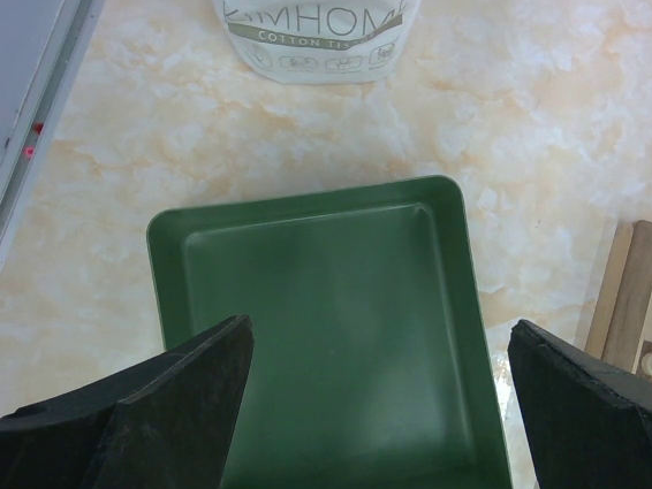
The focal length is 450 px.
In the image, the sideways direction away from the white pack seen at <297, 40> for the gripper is right.
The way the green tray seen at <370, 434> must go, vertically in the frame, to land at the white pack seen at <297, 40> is up.
